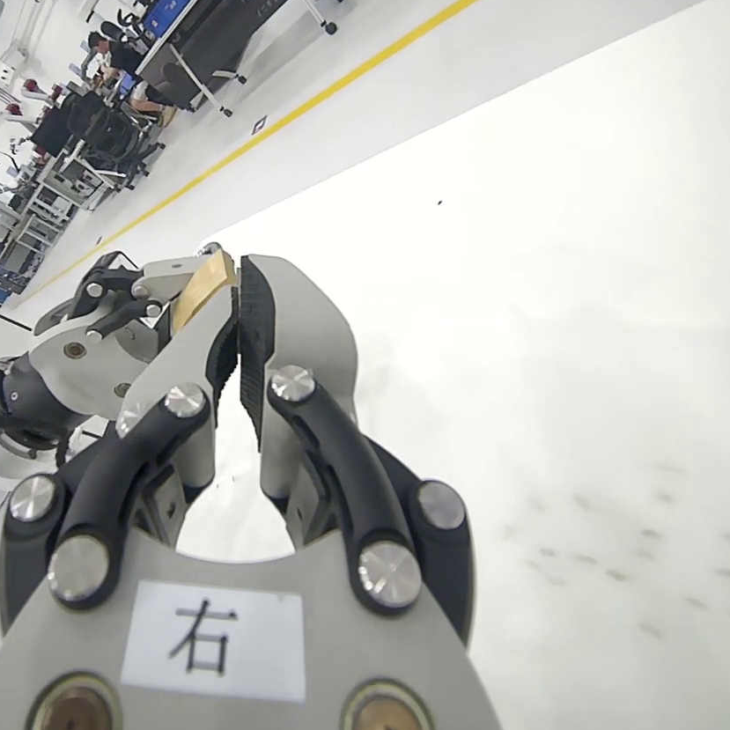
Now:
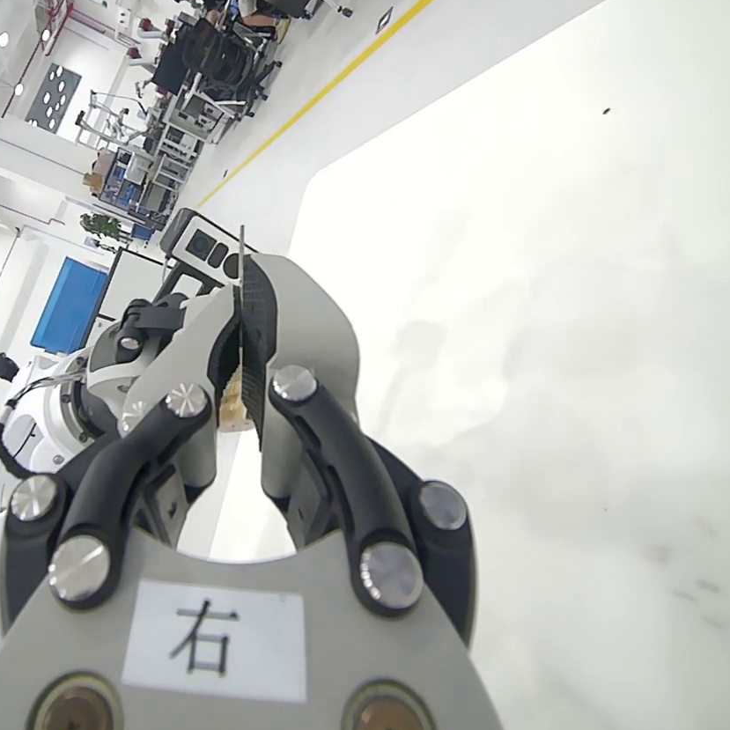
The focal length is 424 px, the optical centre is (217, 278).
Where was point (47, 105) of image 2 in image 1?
out of view
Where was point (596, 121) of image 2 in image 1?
[435, 211]
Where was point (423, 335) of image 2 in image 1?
hidden
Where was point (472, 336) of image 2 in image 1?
hidden
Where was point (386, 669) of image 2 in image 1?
on the gripper
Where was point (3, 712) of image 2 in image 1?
on the gripper
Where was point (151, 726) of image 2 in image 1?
on the gripper
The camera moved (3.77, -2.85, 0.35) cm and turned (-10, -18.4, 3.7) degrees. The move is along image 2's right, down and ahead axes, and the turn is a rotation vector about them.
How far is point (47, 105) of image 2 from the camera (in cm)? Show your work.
Match in image 1: out of view, so can't triangulate
Depth by eye ≈ 701.6 cm
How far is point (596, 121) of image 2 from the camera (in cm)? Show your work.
Match in image 1: (435, 211)
Lens distortion: too large to triangulate
Depth by eye ≈ 28.2 cm
